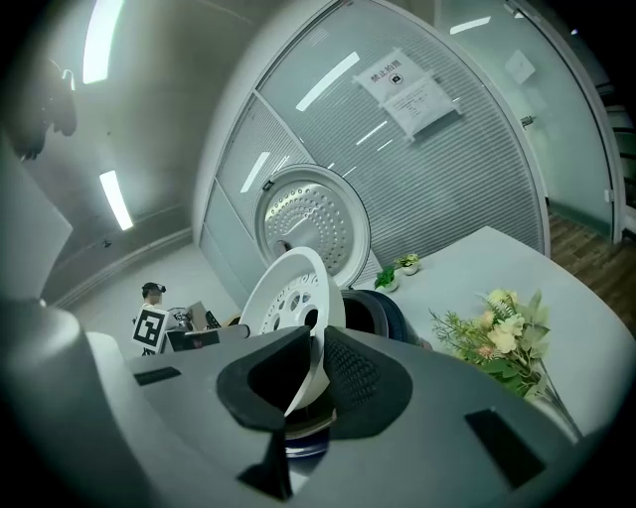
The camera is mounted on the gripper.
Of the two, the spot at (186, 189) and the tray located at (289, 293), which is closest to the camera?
The tray located at (289, 293) is nearer the lens.
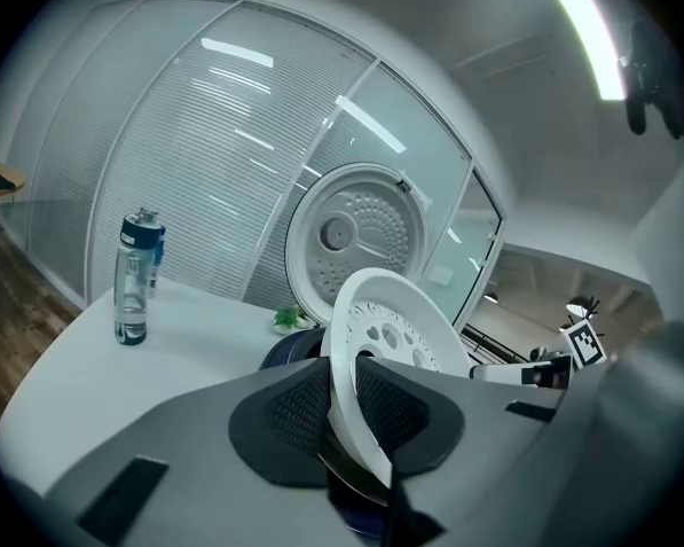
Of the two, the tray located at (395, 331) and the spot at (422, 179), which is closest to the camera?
The tray located at (395, 331) is nearer the lens.
